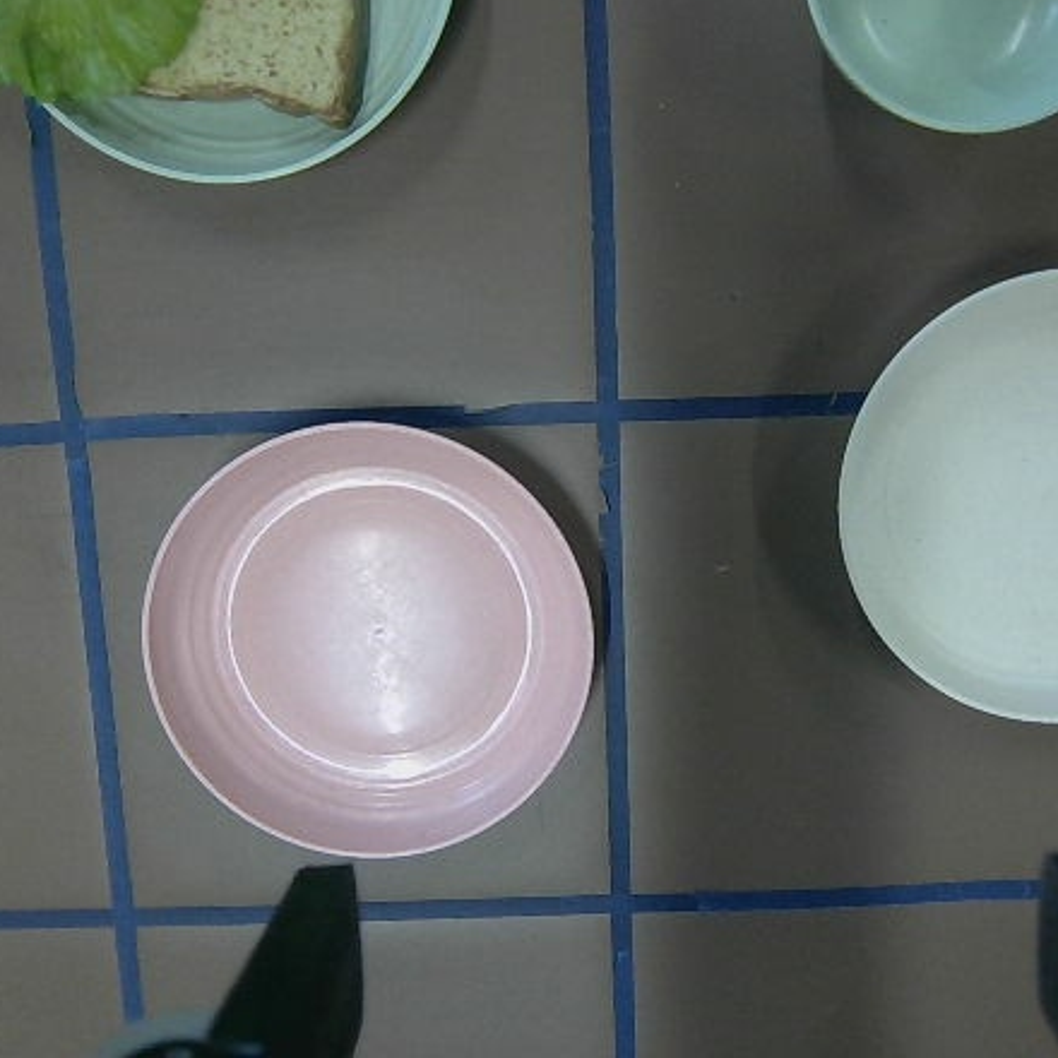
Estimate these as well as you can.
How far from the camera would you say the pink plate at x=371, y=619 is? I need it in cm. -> About 52 cm
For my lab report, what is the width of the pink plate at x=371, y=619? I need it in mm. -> About 205 mm
